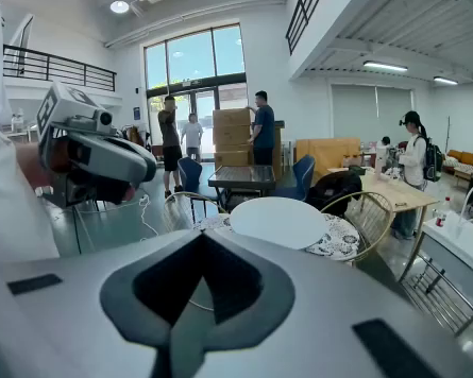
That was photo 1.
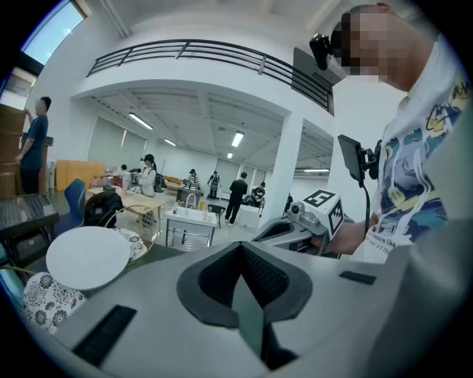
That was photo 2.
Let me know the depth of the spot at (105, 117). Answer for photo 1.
As far as I can tell, the spot at (105, 117) is 5.5 inches from the camera.
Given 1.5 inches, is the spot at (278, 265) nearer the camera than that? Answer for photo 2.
No
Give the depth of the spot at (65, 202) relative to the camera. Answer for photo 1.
The spot at (65, 202) sits 4.8 inches from the camera.
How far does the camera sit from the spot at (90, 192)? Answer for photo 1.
From the lens, the spot at (90, 192) is about 5.5 inches away.
